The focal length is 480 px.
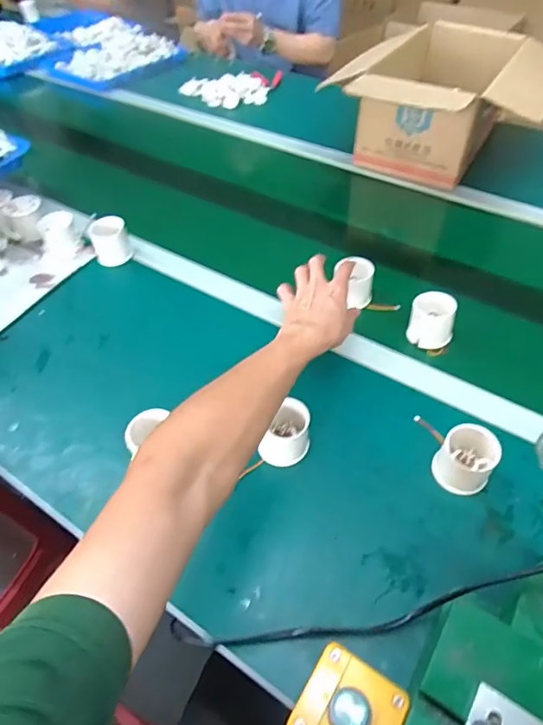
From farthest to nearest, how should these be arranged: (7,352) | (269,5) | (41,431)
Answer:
(269,5) > (7,352) > (41,431)

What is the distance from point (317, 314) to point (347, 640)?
1.041ft

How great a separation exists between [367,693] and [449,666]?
64 millimetres

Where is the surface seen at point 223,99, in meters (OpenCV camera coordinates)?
(-0.106, -0.580, 1.069)

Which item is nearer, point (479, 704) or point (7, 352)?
point (479, 704)

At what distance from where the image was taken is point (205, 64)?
4.043 feet

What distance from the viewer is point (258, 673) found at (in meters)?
0.411

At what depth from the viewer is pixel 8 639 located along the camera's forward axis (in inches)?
8.26

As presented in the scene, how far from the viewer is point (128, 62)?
1.163 m

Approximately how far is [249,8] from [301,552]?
143.6 centimetres

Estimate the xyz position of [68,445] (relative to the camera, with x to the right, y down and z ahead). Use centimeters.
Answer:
(-22.8, 9.4, 54.4)

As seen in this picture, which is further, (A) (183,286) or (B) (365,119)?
(B) (365,119)

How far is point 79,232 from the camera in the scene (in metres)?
0.736

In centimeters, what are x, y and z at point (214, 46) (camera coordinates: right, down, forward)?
(-15.2, -84.8, 129.8)

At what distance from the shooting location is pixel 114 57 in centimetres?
115.0

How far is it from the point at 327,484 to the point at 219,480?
0.190 meters

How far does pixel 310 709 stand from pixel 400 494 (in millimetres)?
218

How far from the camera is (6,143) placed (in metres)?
0.767

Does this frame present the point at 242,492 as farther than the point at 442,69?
No

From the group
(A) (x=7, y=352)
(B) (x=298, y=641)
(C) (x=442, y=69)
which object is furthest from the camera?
(C) (x=442, y=69)

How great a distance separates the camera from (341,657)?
36.2 cm

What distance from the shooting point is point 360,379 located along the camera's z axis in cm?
57.1

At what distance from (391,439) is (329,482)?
8.6cm
